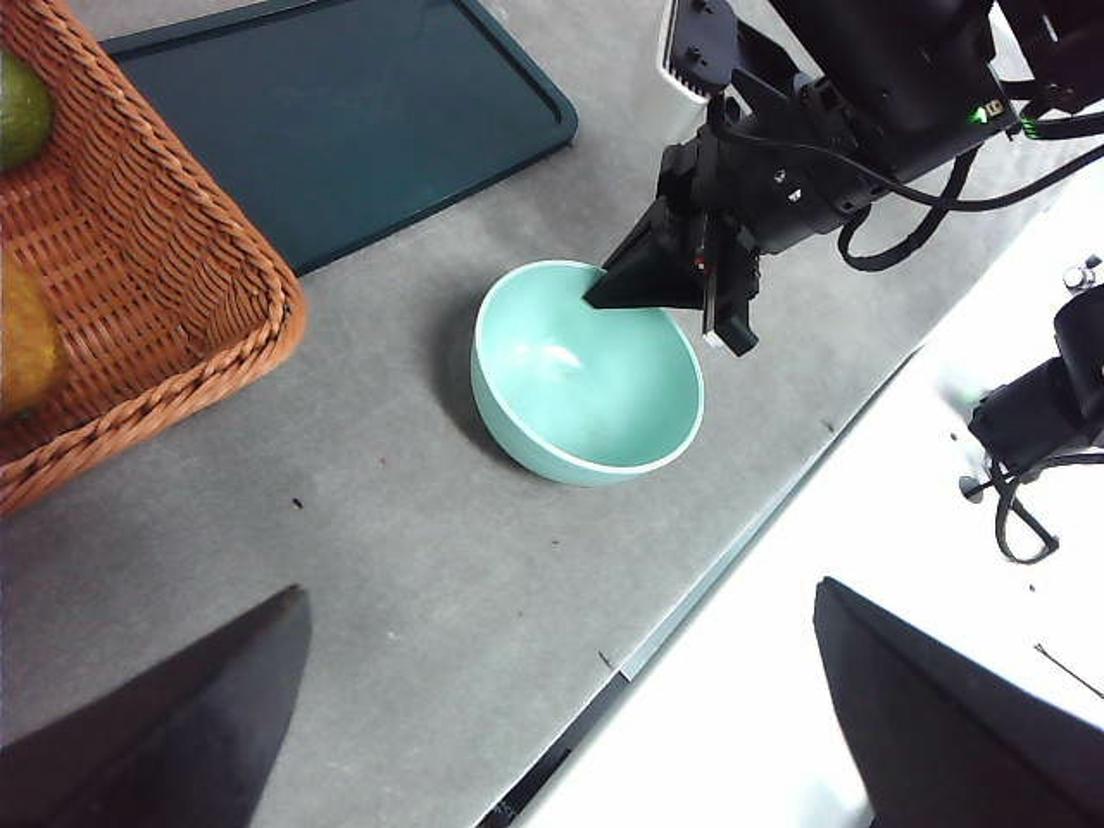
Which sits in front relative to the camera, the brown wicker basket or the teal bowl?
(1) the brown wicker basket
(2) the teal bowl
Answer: (1) the brown wicker basket
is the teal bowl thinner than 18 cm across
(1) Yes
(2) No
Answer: (1) Yes
